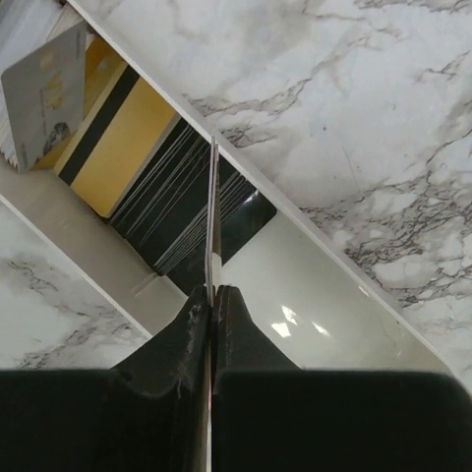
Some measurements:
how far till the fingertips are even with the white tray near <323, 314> About 6.7 centimetres along the axis.
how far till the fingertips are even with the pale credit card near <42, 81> About 11.1 centimetres along the axis.
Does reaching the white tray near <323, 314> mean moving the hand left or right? Right!
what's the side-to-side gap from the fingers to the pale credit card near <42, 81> Roughly 8.7 centimetres to the left.
